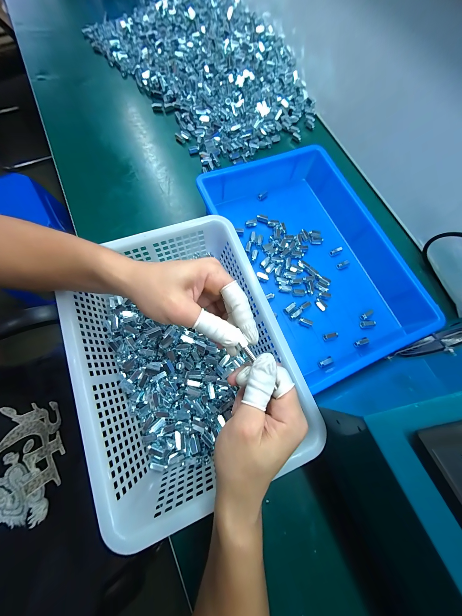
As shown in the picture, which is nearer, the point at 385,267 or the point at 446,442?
the point at 446,442

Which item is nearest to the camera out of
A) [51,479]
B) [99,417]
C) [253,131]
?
[99,417]

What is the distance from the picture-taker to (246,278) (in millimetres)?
294

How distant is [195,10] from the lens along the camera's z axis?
50.1 centimetres

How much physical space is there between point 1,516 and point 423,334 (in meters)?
0.503

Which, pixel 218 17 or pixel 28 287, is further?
pixel 218 17

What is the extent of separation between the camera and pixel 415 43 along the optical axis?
0.354m

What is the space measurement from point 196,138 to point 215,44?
0.837ft

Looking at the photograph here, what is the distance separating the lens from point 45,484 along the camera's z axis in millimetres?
262

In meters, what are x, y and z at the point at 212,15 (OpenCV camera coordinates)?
(-0.044, -0.693, 0.516)

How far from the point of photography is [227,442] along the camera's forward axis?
0.535 feet

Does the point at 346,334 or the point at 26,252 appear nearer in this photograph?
the point at 26,252

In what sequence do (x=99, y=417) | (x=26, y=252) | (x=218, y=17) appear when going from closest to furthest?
(x=26, y=252) → (x=99, y=417) → (x=218, y=17)

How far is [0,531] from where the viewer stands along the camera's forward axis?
18.4 centimetres

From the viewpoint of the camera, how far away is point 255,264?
0.376 metres

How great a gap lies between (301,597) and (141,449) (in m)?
0.253

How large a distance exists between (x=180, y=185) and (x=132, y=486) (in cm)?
46.9

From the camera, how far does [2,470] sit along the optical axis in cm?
22.4

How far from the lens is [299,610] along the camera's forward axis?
0.251 metres

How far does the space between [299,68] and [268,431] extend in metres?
0.751

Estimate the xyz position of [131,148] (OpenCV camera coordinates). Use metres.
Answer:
(-0.206, -0.329, 0.447)

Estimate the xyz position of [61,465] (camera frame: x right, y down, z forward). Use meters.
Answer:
(-0.228, 0.212, 0.294)

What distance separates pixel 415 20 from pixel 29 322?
2.825ft
